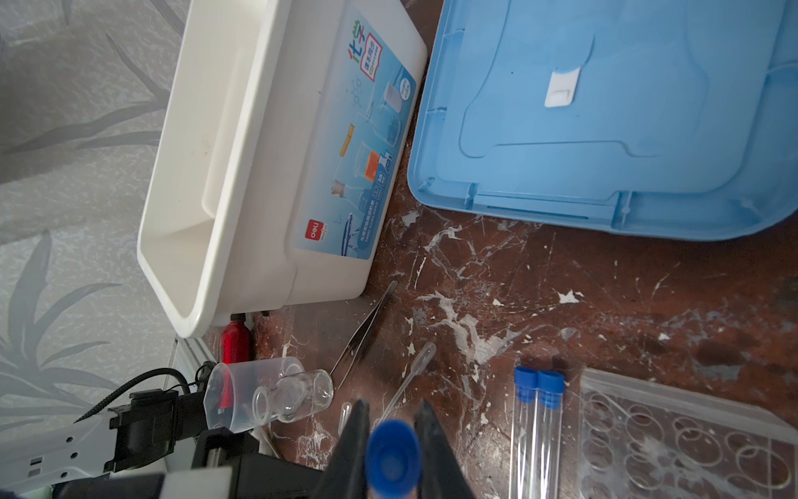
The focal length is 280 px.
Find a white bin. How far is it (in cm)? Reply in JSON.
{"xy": [256, 234], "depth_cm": 19.8}
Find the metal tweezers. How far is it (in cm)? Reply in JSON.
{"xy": [364, 329], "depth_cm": 32.0}
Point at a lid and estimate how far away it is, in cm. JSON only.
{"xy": [633, 130], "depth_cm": 18.6}
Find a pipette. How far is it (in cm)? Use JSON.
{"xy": [425, 356], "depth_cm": 26.3}
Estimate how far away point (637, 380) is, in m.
0.166
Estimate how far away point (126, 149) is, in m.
0.570
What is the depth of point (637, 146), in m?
0.183
